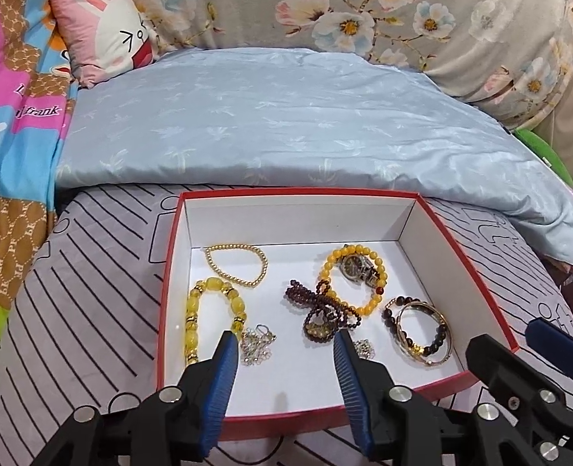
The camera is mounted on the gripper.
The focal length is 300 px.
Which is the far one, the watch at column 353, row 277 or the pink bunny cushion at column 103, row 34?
pink bunny cushion
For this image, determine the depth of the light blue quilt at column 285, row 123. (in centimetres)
45.5
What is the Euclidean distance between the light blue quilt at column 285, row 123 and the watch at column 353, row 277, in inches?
11.5
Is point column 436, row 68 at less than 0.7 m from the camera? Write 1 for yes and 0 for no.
0
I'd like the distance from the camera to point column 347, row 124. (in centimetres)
48.8
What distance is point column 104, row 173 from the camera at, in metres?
0.322
